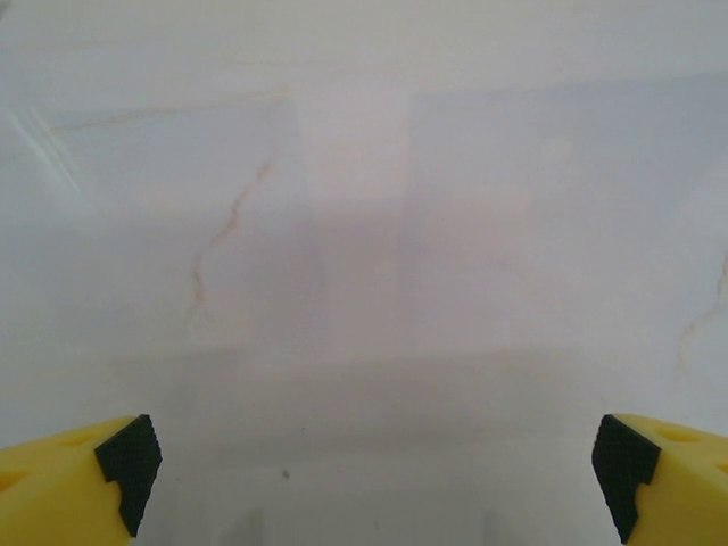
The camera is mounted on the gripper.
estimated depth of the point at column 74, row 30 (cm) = 30.9
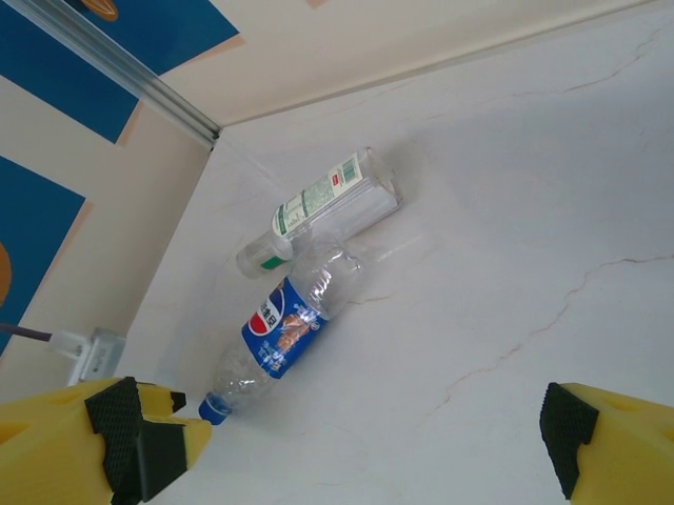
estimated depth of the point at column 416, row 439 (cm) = 31.4
